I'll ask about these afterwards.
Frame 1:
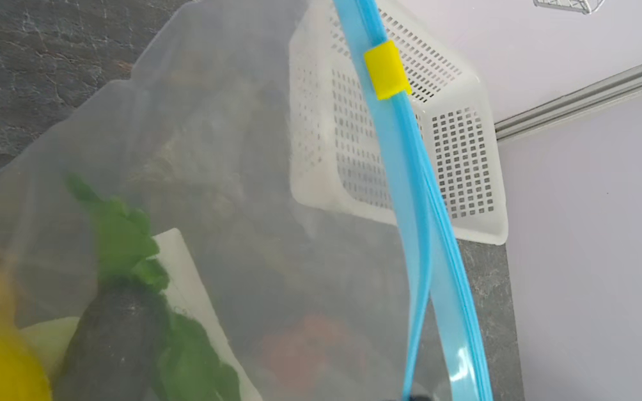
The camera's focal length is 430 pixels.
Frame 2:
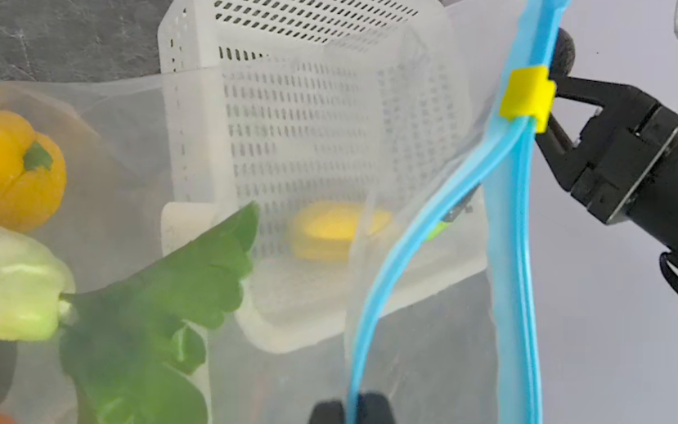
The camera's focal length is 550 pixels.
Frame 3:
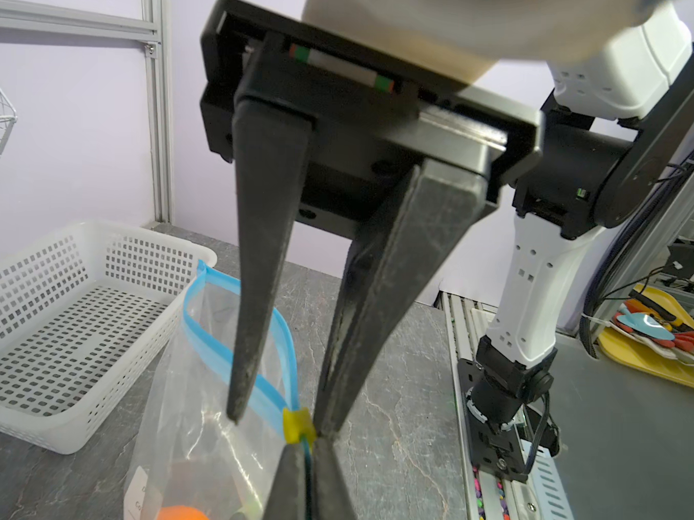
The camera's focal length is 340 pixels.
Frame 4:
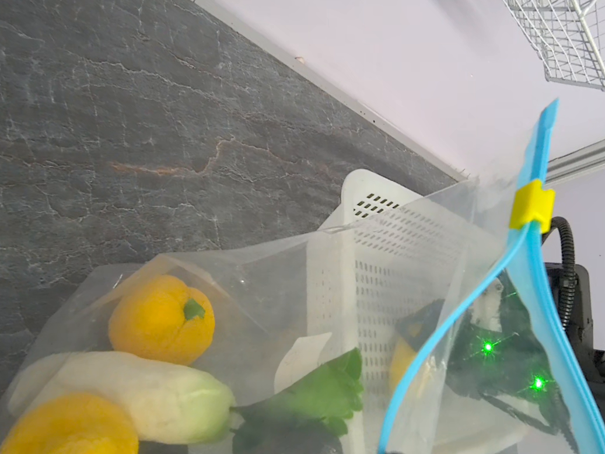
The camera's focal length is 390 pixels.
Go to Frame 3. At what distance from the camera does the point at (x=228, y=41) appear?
About 96 mm
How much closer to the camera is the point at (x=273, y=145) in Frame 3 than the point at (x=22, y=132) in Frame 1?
250 mm
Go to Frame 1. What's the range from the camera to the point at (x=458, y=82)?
About 645 mm
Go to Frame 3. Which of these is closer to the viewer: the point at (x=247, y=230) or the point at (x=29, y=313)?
The point at (x=247, y=230)
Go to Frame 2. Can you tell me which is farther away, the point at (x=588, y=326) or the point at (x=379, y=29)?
The point at (x=588, y=326)
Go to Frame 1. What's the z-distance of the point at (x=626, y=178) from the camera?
About 714 mm
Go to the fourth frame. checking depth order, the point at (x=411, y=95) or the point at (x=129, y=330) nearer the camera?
The point at (x=129, y=330)
